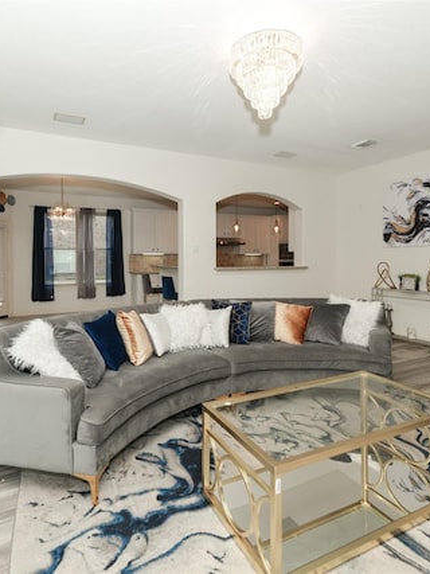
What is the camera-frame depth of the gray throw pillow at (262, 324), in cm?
357.3
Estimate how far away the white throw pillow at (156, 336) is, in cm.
299.0
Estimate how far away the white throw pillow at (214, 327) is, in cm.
329.8
